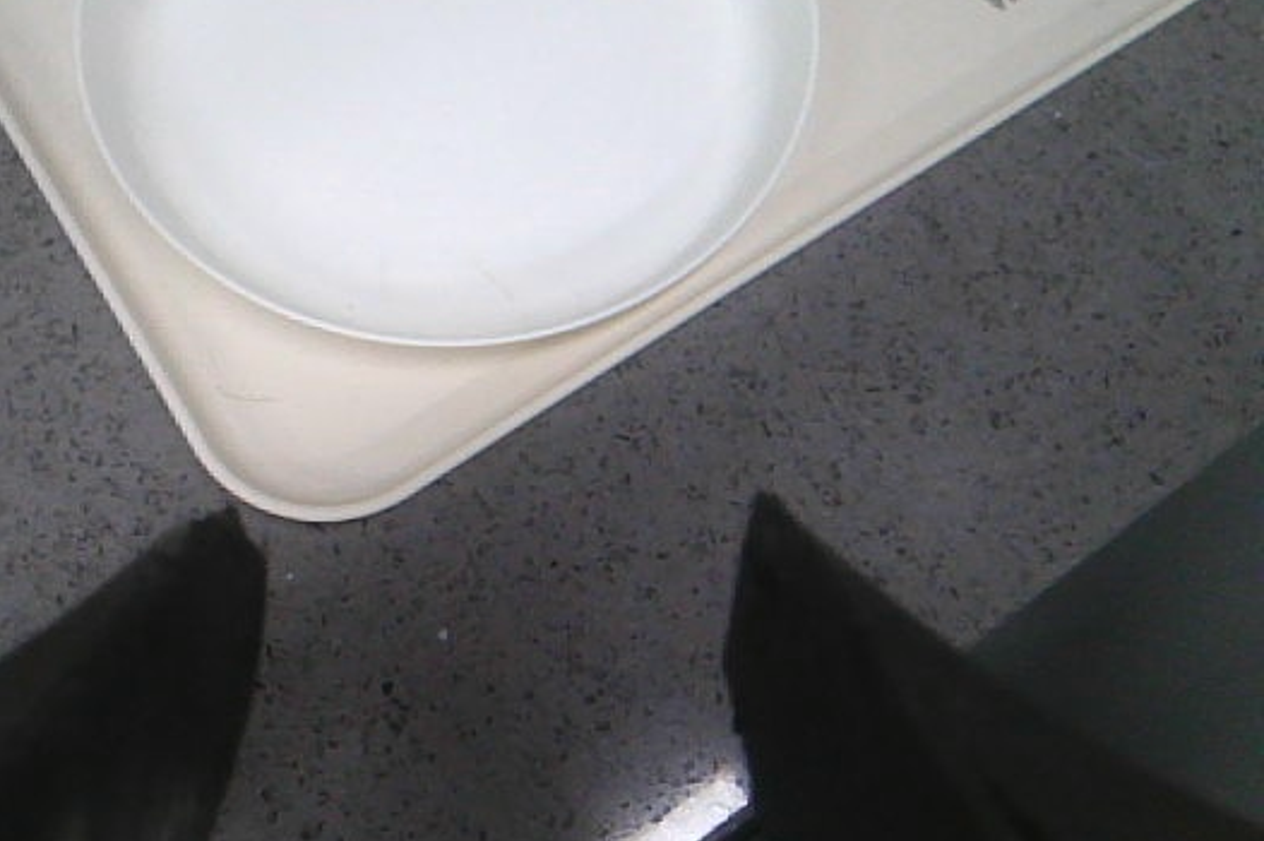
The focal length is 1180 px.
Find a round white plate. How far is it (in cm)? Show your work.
Pixel: (450, 78)
Endpoints: (82, 78), (811, 78)
Apparent span = 811 - 82 = 729 px
Physical span ≈ 18.1 cm
Depth = focal length × physical span / apparent span = 1180 × 18.1 / 729 = 29.3 cm
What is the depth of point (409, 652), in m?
0.26
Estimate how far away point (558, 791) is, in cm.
24.7
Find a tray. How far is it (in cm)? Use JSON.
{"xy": [320, 426], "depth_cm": 27.5}
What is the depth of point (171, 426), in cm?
27.6
